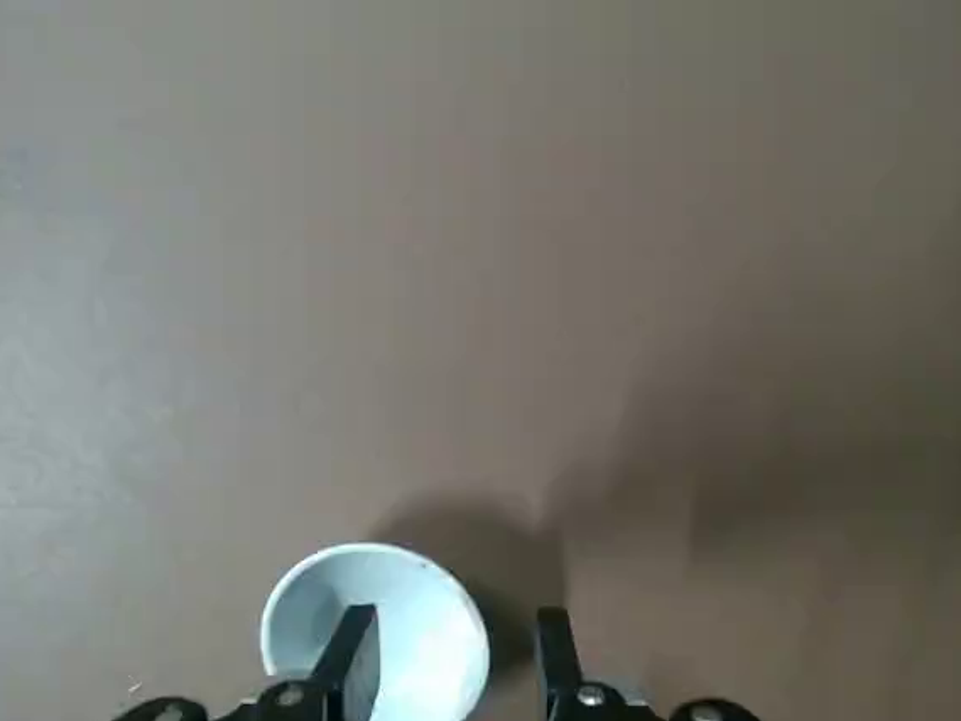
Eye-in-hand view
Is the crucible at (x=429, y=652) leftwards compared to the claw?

yes

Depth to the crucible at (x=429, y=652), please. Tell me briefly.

The crucible at (x=429, y=652) sits about 18.9 cm away.

